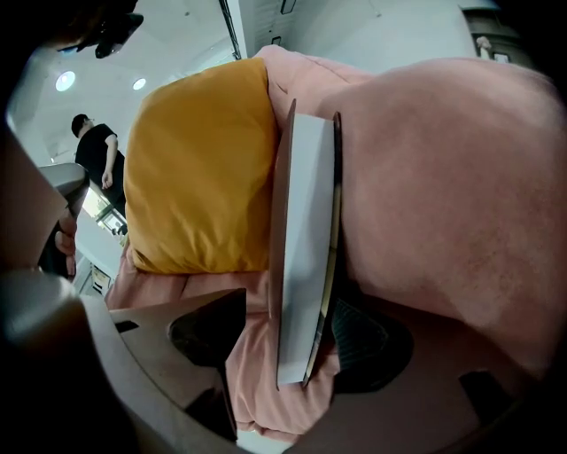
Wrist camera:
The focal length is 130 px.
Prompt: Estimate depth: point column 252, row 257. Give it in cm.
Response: 23.0 centimetres.

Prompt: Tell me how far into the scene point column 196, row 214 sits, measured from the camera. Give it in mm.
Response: 192 millimetres.

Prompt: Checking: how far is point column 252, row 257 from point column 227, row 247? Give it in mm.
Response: 46 millimetres.

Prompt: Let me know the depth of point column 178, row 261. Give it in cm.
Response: 20.2 centimetres.

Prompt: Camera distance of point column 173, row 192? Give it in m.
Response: 0.181 metres.

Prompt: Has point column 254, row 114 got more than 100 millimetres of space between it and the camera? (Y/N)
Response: Y.

